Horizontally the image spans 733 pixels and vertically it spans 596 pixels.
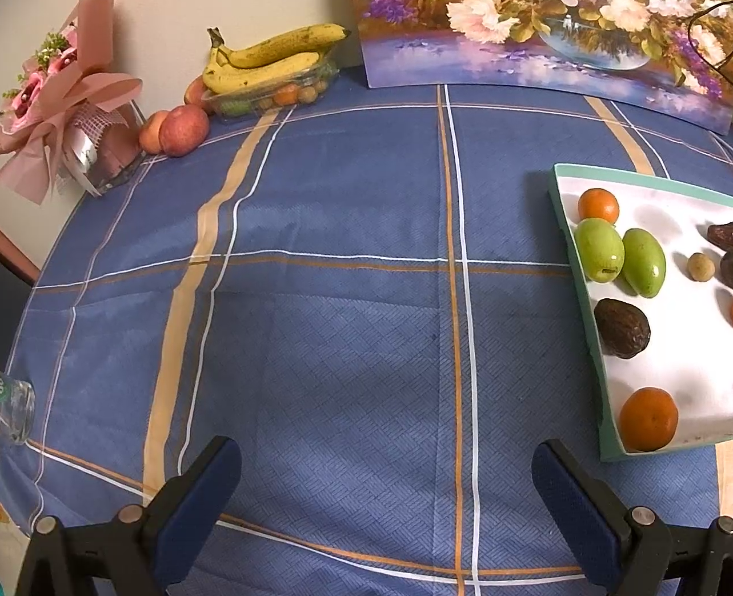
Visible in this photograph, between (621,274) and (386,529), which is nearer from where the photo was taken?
(386,529)

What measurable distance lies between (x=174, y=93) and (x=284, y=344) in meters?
0.548

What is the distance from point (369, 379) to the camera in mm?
214

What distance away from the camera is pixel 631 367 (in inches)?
7.11

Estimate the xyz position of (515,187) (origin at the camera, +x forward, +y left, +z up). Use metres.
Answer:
(0.273, -0.126, 0.098)

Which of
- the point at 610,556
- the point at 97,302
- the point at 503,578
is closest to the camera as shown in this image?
the point at 610,556

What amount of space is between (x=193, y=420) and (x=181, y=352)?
0.059m

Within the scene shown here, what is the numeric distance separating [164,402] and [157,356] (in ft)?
0.140

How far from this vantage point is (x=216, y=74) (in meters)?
0.381

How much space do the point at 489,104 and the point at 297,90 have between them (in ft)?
0.789

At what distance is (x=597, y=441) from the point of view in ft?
0.543

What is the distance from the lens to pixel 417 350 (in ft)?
0.716

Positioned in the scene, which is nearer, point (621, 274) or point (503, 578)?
point (503, 578)

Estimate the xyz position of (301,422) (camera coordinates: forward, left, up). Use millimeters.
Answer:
(208, 41, -77)

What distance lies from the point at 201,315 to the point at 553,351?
0.264 metres

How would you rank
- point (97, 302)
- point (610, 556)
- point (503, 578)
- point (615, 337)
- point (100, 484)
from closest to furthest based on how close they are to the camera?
point (610, 556), point (503, 578), point (615, 337), point (100, 484), point (97, 302)

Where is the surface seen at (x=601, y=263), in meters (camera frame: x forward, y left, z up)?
(0.193, -0.153, 0.027)

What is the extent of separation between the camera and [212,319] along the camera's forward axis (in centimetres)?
26.1

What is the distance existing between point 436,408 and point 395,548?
0.284 ft

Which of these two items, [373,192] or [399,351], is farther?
[373,192]

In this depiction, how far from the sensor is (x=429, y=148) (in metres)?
0.313

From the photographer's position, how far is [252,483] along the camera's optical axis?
0.191 metres

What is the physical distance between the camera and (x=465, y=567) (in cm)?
14.3
